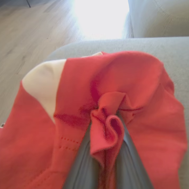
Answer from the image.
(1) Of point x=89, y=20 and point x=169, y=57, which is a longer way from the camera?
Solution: point x=89, y=20
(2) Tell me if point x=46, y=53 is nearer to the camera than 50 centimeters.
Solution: no
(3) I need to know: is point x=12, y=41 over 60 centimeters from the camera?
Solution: yes
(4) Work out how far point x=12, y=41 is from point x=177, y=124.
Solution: roughly 132.1 centimeters
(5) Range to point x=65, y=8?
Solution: roughly 137.2 centimeters
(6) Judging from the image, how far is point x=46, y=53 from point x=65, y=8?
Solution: roughly 79.5 centimeters
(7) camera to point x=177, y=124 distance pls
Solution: roughly 9.8 centimeters
